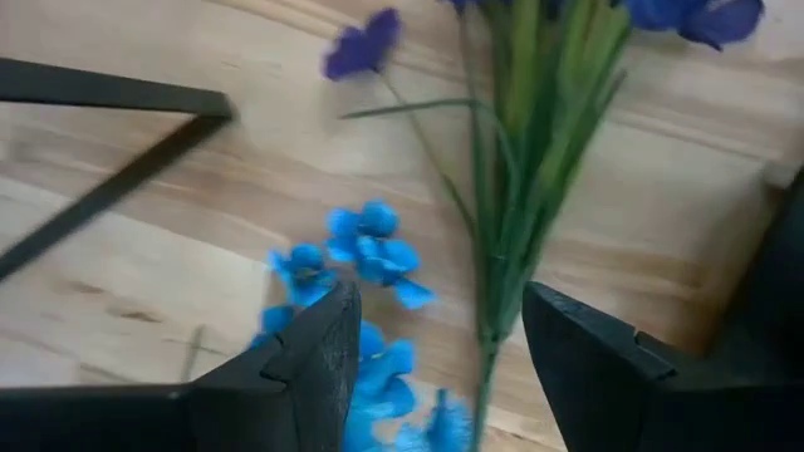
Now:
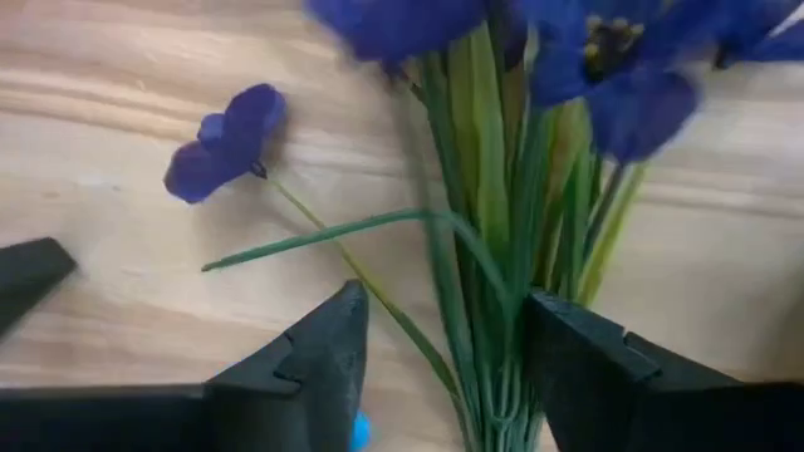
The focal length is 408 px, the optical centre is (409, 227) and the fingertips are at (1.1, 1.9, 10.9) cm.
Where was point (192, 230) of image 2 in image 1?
[320, 103]
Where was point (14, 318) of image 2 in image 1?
[182, 151]
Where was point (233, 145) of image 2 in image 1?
[363, 46]
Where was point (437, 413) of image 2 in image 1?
[457, 258]
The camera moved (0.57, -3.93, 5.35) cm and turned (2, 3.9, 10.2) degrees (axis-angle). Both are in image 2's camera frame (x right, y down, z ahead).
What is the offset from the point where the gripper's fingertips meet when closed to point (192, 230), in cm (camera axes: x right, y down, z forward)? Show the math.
In image 1: (320, 103)
Lens distortion: small
Corrected for the turn = (320, 103) rotated by (-2, -3.9, -10.2) degrees = (272, 136)
Disparity in y = 136 − 230 = -94 px
Pixels from centre = 136 − 227 = -91 px
Depth = (focal length × move down − pixels from centre × move ahead) / disparity = (408 × (-3.93) − (-91) × 5.35) / (-94) = (-1603.44 − (-486.85)) / (-94) = -1116.59 / (-94) = 11.9 cm
Right of the camera = (x − centre x) × depth / focal length = (192 − 409) × 11.9 / 408 = -6.3 cm
Down from the camera = (y − centre y) × depth / focal length = (230 − 227) × 11.9 / 408 = 0.1 cm
Offset = (right, down, depth) − fingertips = (-6.3, 0.1, 11.9) − (1.1, 1.9, 10.9) = (-7.4, -1.8, 1.0) cm
If I closed now, would that point be between the fingertips? no
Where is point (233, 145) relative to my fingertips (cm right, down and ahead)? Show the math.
In image 1: (363, 46)
Lens distortion: small
Corrected for the turn = (363, 46) rotated by (-2, -3.9, -10.2) degrees = (305, 74)
Disparity in x = 305 − 233 = 72 px
Pixels from centre = 305 − 409 = -104 px
Depth = (focal length × move right − pixels from centre × move ahead) / disparity = (408 × 0.57 − (-104) × 5.35) / 72 = (232.56 − (-556.4)) / 72 = 788.96 / 72 = 11.0 cm
Right of the camera = (x − centre x) × depth / focal length = (233 − 409) × 11.0 / 408 = -4.7 cm
Down from the camera = (y − centre y) × depth / focal length = (145 − 227) × 11.0 / 408 = -2.2 cm
Offset = (right, down, depth) − fingertips = (-4.7, -2.2, 11.0) − (1.1, 1.9, 10.9) = (-5.8, -4.1, 0.1) cm
If I closed now, would that point be between the fingertips? no
